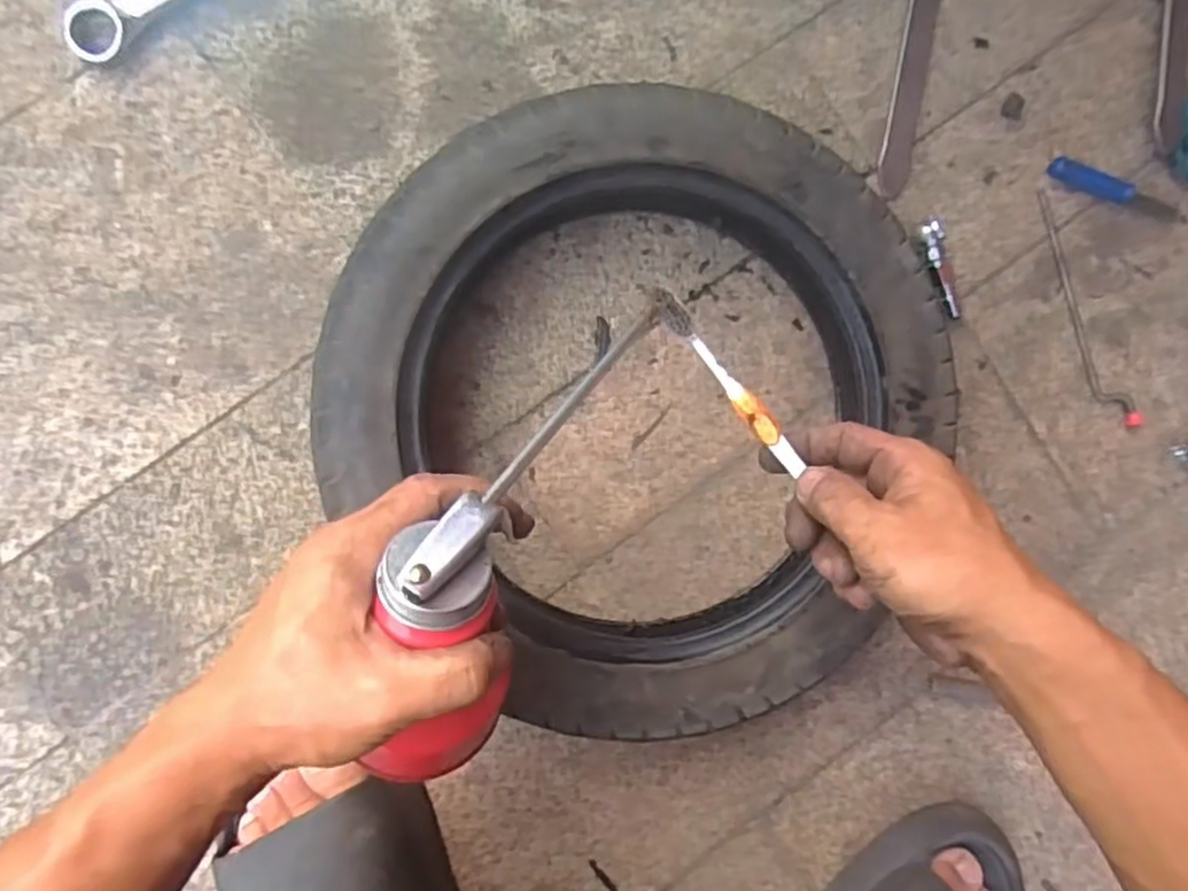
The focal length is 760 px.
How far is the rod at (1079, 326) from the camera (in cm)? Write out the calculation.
Edges: (1037, 192), (1138, 429)
Physical size parallel to the image plane ≈ 17.3 cm
Apparent size = sqrt((1138 - 1037)^2 + (429 - 192)^2) = 258 px
Distance from the camera = focal length * physical size / apparent size = 760 * 17.3 / 258 = 51.0 cm
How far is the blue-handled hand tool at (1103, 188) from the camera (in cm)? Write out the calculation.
Edges: (1048, 164), (1177, 216)
Physical size parallel to the image plane ≈ 9.3 cm
Apparent size = sqrt((1177 - 1048)^2 + (216 - 164)^2) = 139 px
Distance from the camera = focal length * physical size / apparent size = 760 * 9.3 / 139 = 50.8 cm
